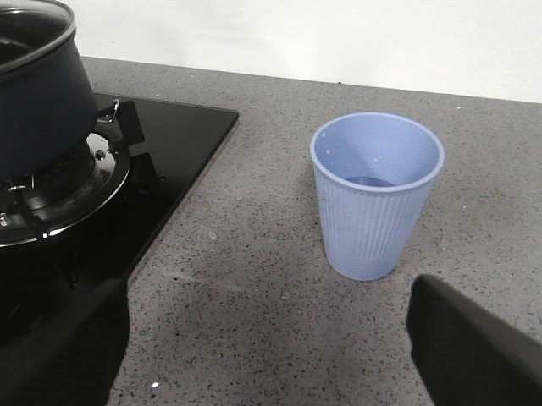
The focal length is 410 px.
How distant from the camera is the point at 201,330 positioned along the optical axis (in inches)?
11.57

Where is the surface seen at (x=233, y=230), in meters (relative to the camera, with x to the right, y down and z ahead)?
(-0.036, 0.032, 0.362)

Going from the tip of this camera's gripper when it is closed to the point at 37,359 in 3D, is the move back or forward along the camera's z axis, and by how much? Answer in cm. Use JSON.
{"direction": "back", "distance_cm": 4.3}

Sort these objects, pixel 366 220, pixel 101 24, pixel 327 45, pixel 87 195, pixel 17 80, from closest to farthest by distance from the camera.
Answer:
pixel 366 220, pixel 17 80, pixel 87 195, pixel 327 45, pixel 101 24

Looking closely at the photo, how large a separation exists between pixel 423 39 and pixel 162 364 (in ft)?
1.387

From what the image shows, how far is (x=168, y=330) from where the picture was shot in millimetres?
295

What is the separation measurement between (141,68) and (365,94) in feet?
1.049

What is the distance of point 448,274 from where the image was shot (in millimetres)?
317

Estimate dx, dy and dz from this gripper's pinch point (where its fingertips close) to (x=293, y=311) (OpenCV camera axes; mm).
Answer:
(13, 53, 183)

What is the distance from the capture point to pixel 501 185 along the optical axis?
0.385m

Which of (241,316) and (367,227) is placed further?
(241,316)

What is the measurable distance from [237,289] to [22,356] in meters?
0.246

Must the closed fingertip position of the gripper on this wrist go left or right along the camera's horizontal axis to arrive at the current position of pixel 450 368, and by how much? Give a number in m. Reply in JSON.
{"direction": "right", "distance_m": 0.039}

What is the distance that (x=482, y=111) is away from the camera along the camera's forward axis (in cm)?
47.1

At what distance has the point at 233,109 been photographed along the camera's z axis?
1.660ft

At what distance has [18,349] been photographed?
0.078m

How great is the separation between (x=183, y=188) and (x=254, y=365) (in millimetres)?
186

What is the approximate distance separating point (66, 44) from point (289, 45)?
0.284 m

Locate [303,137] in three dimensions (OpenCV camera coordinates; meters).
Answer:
(0.032, -0.063, 0.457)

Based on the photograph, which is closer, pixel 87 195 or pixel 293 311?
pixel 293 311

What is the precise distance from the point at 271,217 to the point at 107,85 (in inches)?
13.39

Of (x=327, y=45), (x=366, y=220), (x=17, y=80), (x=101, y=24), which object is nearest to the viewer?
(x=366, y=220)

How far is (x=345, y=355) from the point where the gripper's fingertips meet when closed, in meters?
0.180

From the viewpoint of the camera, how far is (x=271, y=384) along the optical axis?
0.264m

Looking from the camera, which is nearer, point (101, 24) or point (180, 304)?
point (180, 304)

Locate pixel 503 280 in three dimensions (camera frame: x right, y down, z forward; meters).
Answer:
(0.170, 0.064, 0.310)

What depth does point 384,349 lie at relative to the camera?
27.6 centimetres
